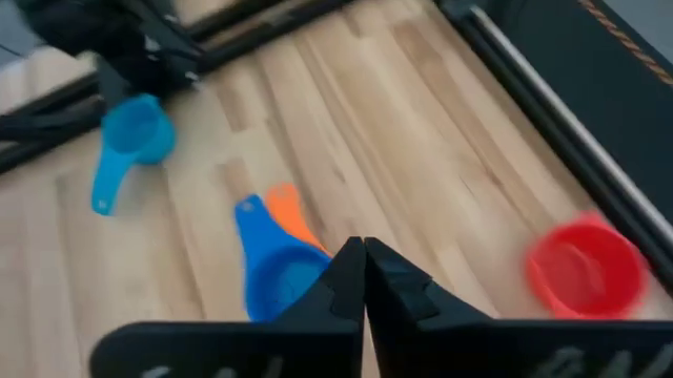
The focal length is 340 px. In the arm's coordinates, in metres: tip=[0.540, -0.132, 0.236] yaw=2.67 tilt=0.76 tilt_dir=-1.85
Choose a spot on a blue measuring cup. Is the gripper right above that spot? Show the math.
Blue measuring cup: pixel (139, 130)
Going straight down, the gripper lands at: (390, 301)
Gap right in the picture ≈ -0.284 m
Gap up in the picture ≈ 0.193 m
Picture right, in the arm's axes = (cos(yaw), sin(yaw)) = (cos(2.67), sin(2.67)) = (-0.891, 0.454)
Picture up, in the arm's axes = (-sin(yaw), cos(yaw)) = (-0.454, -0.891)
Move = gap right × picture right + gap up × picture up = -0.284 × (-0.891, 0.454) + 0.193 × (-0.454, -0.891) = (0.165, -0.301) m
Target = tip + move = (0.540, -0.132) + (0.165, -0.301) = (0.705, -0.433) m
Length of the move = √(0.165² + (-0.301)²) = 0.343 m
Lined up (within 0.02 m)? 0.343 ≥ 0.02, so no
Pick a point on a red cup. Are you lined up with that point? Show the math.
Red cup: pixel (585, 263)
Going straight down, the gripper lands at: (390, 301)
Gap right in the picture ≈ 0.172 m
Gap up in the picture ≈ 0.030 m
Picture right, in the arm's axes = (cos(yaw), sin(yaw)) = (cos(2.67), sin(2.67)) = (-0.891, 0.454)
Picture up, in the arm's axes = (-sin(yaw), cos(yaw)) = (-0.454, -0.891)
Move = gap right × picture right + gap up × picture up = 0.172 × (-0.891, 0.454) + 0.030 × (-0.454, -0.891) = (-0.167, 0.051) m
Target = tip + move = (0.540, -0.132) + (-0.167, 0.051) = (0.373, -0.081) m
Length of the move = √((-0.167)² + 0.051²) = 0.175 m
Lined up (within 0.02 m)? 0.175 ≥ 0.02, so no
